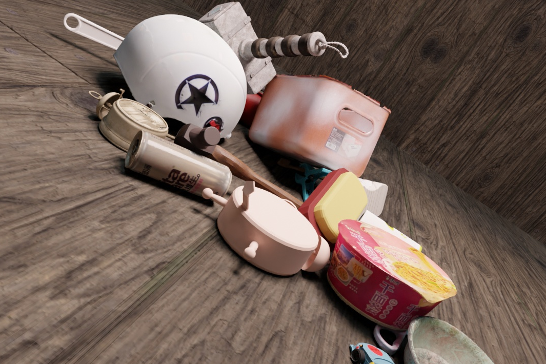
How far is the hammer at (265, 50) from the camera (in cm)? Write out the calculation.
Edge pixels: (200, 19), (348, 53)
Real span parallel to the image plane ≈ 28.4 cm
Apparent span = √((348 - 200)² + (53 - 19)²) = 152 px
Focal length ≈ 470 px
Distance from the camera = focal length · real span / apparent span = 470 · 28.4 / 152 = 87.8 cm
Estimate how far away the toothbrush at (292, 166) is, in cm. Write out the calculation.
Edge pixels: (277, 162), (324, 176)
Real span parallel to the image plane ≈ 11.2 cm
Apparent span = √((324 - 277)² + (176 - 162)²) = 49 px
Distance from the camera = focal length · real span / apparent span = 470 · 11.2 / 49 = 107.4 cm
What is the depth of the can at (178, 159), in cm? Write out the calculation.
Edge pixels: (129, 147), (229, 187)
Real span parallel to the image plane ≈ 14.4 cm
Apparent span = √((229 - 129)² + (187 - 147)²) = 108 px
Distance from the camera = focal length · real span / apparent span = 470 · 14.4 / 108 = 62.7 cm
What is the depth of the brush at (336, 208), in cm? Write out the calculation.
Edge pixels: (358, 178), (312, 225)
Real span parallel to the image plane ≈ 10.5 cm
Apparent span = √((358 - 312)² + (225 - 178)²) = 66 px
Distance from the camera = focal length · real span / apparent span = 470 · 10.5 / 66 = 74.8 cm
